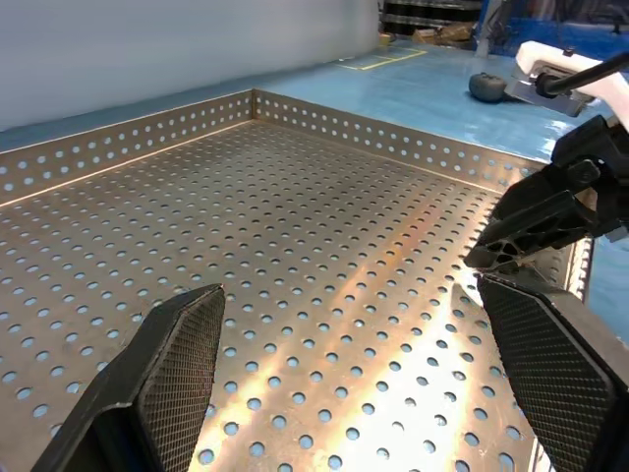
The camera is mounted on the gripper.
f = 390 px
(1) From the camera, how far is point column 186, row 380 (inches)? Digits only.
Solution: 3.0
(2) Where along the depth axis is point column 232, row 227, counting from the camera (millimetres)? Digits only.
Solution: 295
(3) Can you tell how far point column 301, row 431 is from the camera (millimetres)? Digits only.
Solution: 169
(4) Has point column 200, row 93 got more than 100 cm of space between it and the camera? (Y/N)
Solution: N
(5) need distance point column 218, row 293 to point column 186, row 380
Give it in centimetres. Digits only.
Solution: 2.7
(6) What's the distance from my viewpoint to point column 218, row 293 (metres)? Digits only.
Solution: 0.099
